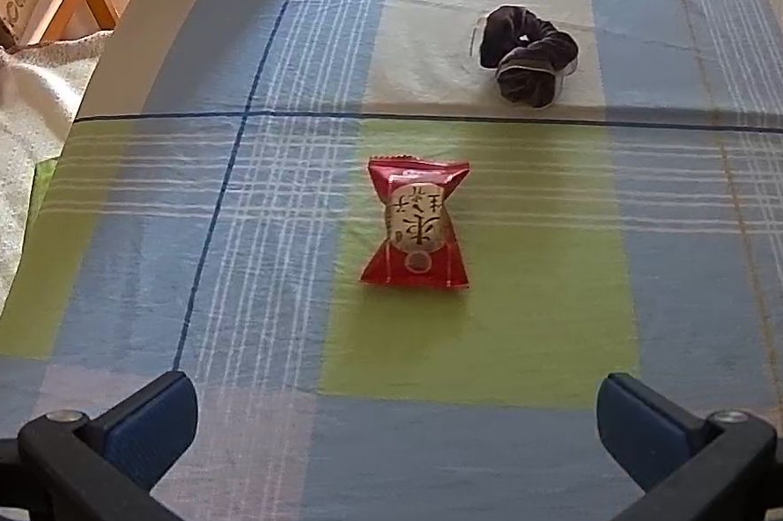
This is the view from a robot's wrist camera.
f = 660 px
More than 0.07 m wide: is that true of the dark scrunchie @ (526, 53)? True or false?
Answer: False
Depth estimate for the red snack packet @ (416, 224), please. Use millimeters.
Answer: I'd say 304 mm.
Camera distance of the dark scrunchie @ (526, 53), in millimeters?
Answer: Close to 343 mm.
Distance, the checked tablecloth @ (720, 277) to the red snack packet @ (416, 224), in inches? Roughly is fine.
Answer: I get 6 in.
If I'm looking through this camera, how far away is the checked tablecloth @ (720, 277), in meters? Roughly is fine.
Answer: Close to 0.30 m.
